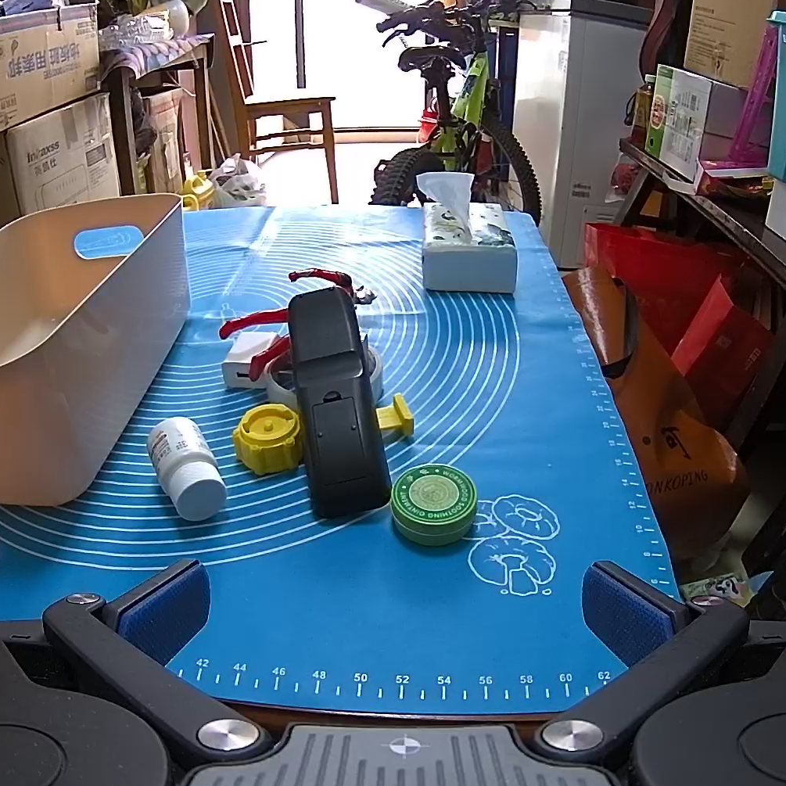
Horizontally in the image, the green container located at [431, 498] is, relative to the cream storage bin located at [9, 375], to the right.
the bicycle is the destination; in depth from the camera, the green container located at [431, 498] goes farther
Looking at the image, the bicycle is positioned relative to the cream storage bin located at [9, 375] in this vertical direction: up.
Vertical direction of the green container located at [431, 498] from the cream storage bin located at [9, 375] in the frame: down
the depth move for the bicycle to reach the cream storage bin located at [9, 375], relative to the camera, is closer
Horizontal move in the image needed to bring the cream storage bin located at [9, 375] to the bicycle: right.
